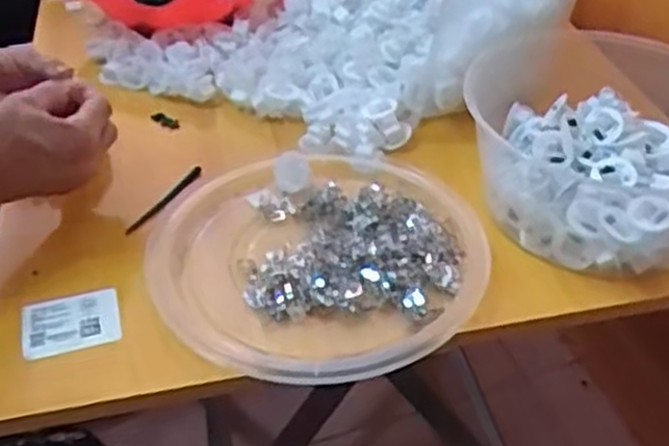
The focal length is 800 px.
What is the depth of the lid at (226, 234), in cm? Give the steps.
Endpoints: (142, 267), (491, 267)
True size ≈ 25.2 cm
Size in pixels = 491 − 142 = 349 px
Distance from the camera = focal length × true size / size in pixels = 800 × 25.2 / 349 = 57.8 cm
